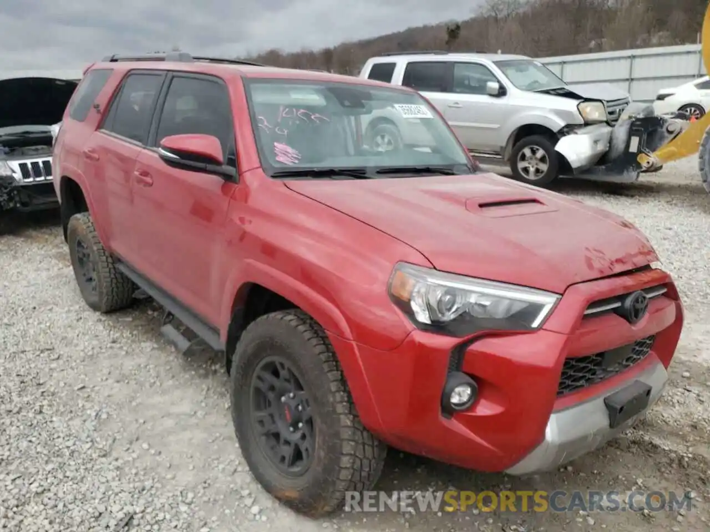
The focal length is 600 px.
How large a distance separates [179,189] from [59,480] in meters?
1.54

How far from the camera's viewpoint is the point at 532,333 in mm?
2018

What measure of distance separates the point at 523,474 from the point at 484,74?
28.3 feet

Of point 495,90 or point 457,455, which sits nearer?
point 457,455

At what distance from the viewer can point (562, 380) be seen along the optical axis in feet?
7.18

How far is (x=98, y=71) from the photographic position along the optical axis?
477cm

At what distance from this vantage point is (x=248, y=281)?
2.64 meters

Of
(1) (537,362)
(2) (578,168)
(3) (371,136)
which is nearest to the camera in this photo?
(1) (537,362)

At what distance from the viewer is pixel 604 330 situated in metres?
2.17

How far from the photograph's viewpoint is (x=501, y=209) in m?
2.63

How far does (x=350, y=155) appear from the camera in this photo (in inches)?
123

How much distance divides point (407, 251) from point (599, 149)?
25.1ft

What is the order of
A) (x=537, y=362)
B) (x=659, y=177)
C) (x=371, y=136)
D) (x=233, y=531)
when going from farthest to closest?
(x=659, y=177), (x=371, y=136), (x=233, y=531), (x=537, y=362)

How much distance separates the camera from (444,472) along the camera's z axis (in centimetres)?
289

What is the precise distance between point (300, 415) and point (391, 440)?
0.47 m

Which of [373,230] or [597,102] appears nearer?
[373,230]

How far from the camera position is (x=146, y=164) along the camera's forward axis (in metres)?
3.63

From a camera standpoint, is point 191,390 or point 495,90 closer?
point 191,390

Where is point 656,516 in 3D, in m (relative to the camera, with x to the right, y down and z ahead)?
(1.32, 1.10, 2.62)

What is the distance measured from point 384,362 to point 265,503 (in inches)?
42.1

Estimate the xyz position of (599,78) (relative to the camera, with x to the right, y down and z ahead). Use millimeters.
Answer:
(8721, -6701, 21359)

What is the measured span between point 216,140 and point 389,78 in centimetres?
810

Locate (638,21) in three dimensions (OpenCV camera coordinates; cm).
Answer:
(2092, -1802, 4412)
